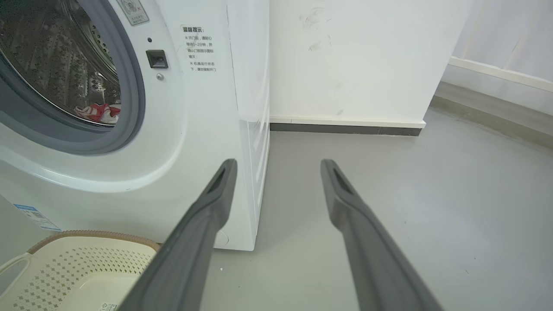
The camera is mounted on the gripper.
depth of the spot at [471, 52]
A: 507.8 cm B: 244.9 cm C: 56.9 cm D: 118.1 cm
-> D
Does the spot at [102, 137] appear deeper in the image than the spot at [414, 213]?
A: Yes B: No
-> B
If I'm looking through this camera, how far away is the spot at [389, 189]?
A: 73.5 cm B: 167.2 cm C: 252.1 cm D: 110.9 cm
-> A
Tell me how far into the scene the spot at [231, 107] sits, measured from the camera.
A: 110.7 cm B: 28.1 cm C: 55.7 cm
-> B
